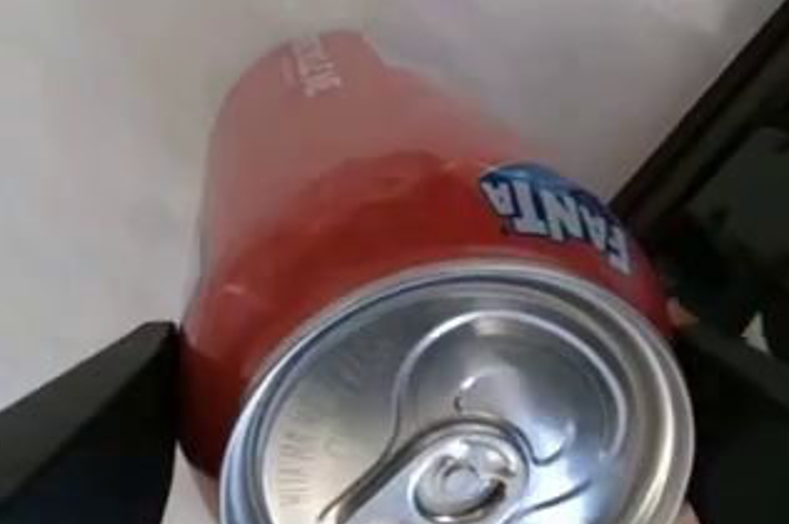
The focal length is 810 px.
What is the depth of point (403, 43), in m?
0.20
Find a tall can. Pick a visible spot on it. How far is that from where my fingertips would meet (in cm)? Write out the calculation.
Where the fingertips would meet: pixel (436, 364), depth ≈ 10.9 cm
Tall can: pixel (440, 415), depth ≈ 8.8 cm
Ahead = object depth - fingertip depth = 8.8 - 10.9 = -2.1 cm
Right of the fingertips ≈ -0.2 cm
Down from the fingertips ≈ 0.2 cm
Total distance = √(ahead² + right² + down²) = √((-2.1)² + (-0.2)² + 0.2²) = 2.1 cm
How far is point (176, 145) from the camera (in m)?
0.20
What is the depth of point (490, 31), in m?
0.20
